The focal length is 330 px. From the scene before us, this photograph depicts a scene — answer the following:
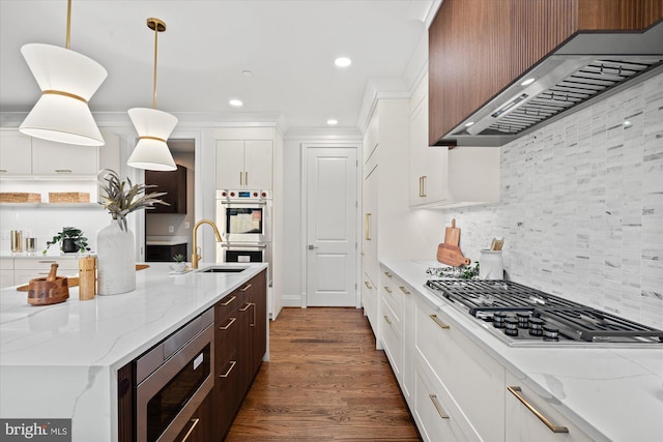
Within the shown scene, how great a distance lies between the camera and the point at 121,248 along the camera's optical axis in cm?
158

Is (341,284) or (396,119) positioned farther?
(341,284)

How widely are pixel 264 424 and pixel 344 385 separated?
71 centimetres

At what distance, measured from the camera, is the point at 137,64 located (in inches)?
115

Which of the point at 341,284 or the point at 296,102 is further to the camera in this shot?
the point at 341,284

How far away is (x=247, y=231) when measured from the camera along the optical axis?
13.8 feet

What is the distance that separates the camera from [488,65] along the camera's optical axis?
1255 mm

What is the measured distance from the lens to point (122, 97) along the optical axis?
3.71m

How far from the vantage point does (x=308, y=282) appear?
488 centimetres

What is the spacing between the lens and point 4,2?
82.9 inches

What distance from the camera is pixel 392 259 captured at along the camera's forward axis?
3.21 metres

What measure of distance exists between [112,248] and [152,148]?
968 millimetres

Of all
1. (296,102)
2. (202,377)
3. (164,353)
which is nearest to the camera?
(164,353)

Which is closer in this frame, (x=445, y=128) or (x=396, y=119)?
(x=445, y=128)

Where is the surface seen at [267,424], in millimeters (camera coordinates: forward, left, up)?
(2053, 397, -1272)

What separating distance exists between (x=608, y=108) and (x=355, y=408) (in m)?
2.16

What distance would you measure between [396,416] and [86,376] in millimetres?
1895

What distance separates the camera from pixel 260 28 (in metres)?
2.39

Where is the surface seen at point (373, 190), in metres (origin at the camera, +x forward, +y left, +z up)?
(3.54, -0.45, 0.32)

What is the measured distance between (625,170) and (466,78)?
27.6 inches

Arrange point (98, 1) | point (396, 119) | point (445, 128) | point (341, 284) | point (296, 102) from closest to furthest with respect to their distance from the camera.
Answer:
point (445, 128) → point (98, 1) → point (396, 119) → point (296, 102) → point (341, 284)

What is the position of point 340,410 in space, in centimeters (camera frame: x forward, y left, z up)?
(221, -6, -127)

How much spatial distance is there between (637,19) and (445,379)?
52.5 inches
